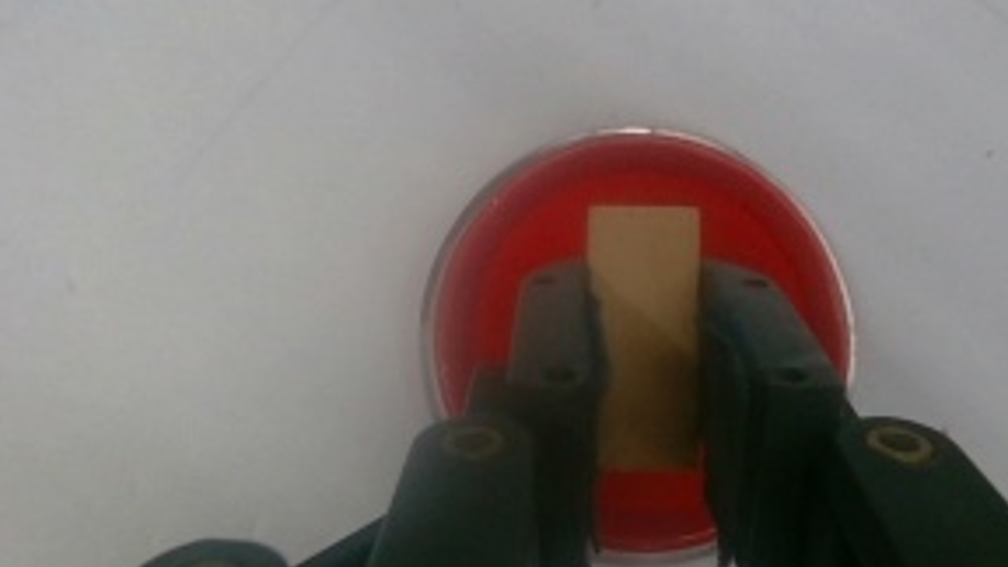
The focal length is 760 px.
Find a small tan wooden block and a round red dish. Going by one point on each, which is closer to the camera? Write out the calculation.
Small tan wooden block: at (638, 239), depth ≈ 9.8 cm
Round red dish: at (628, 166), depth ≈ 14.3 cm
Compare the depths: 9.8 < 14.3
Closer: small tan wooden block
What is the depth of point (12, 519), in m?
0.137
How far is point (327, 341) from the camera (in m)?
0.147
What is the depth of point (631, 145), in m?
0.142
